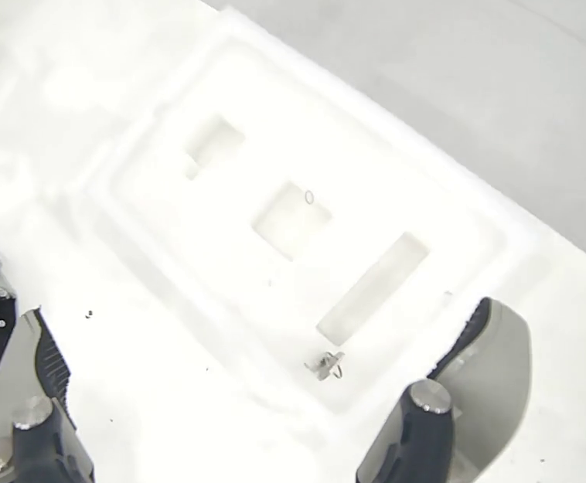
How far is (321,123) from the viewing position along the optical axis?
30.8 cm

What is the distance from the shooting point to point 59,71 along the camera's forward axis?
38.7 centimetres

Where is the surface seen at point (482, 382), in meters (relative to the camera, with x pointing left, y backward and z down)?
(-0.042, -0.084, 0.031)

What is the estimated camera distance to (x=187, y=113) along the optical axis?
0.33 meters

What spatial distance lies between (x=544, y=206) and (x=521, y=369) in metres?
0.92

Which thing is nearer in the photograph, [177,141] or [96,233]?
[177,141]

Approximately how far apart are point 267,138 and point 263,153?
12 mm

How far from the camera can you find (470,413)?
80 millimetres

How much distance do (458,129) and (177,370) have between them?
2.807 ft

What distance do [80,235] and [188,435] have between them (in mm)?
225

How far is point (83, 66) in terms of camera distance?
1.256 ft

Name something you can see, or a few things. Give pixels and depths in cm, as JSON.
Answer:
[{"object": "small metal key", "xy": [322, 365], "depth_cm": 27.1}, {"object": "white foam tray", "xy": [163, 128], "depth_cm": 32.5}]

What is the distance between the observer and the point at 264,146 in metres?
0.31

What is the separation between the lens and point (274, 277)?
0.955 feet

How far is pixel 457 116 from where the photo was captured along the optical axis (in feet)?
3.05

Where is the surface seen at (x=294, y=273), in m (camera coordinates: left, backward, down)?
(0.002, -0.291, 0.025)

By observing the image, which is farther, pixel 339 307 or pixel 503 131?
pixel 503 131

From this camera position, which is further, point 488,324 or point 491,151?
point 491,151
